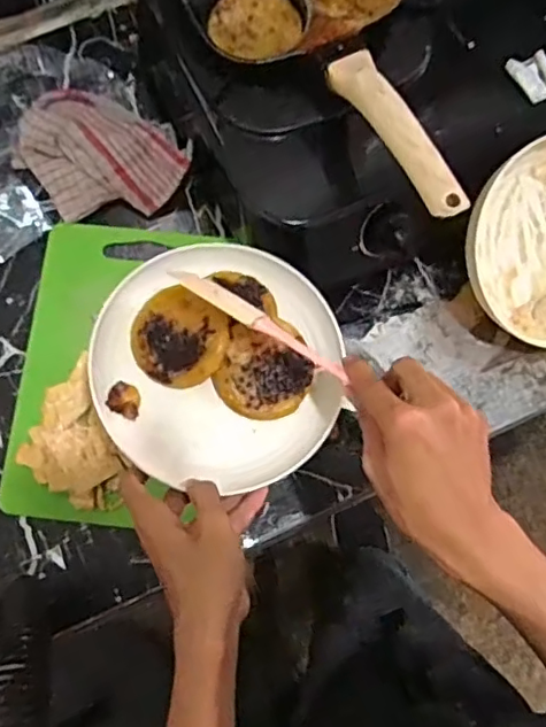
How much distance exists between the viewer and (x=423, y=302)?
0.69m

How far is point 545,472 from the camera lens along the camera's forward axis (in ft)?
4.71

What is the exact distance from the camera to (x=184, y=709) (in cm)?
39.0

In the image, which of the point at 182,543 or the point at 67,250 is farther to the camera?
the point at 67,250

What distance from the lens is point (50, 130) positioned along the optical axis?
0.67 m

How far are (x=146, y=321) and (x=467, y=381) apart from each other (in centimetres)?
32.3

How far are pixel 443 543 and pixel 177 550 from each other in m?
0.16

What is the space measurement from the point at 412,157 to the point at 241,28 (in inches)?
7.65

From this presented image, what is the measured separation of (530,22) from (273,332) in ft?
1.58

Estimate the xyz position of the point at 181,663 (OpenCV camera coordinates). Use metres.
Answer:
(-0.056, 0.184, 0.399)

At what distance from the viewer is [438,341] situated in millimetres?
676

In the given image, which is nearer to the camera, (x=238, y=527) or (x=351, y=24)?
(x=238, y=527)

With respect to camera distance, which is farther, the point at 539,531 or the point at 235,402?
the point at 539,531

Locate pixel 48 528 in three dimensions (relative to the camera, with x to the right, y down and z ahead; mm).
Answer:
(-207, 153, 601)

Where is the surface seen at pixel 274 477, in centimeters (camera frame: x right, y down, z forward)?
(0.0, 8.6, 50.3)

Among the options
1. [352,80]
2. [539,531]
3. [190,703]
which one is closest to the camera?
[190,703]

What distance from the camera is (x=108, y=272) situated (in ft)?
2.21

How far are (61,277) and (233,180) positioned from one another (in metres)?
0.20

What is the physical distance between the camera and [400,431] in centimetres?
40.2

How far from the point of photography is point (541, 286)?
67.9cm

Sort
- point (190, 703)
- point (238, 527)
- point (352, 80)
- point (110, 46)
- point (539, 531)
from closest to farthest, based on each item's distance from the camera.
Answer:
point (190, 703) < point (238, 527) < point (352, 80) < point (110, 46) < point (539, 531)

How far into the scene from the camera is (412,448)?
400mm

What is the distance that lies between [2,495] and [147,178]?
0.34m
